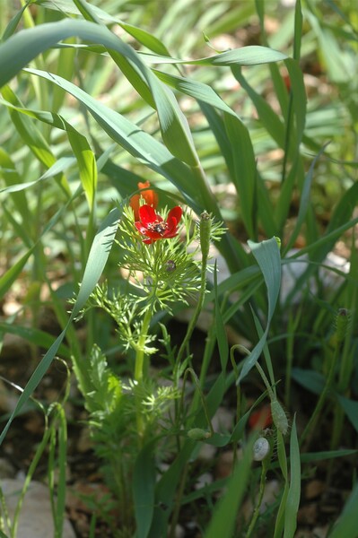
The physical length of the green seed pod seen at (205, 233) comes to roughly two centimetres.
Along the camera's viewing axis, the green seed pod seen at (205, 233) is forty-eight centimetres out.
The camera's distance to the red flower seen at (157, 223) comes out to fifty-one centimetres.
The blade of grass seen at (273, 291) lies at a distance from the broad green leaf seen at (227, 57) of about twelve centimetres.
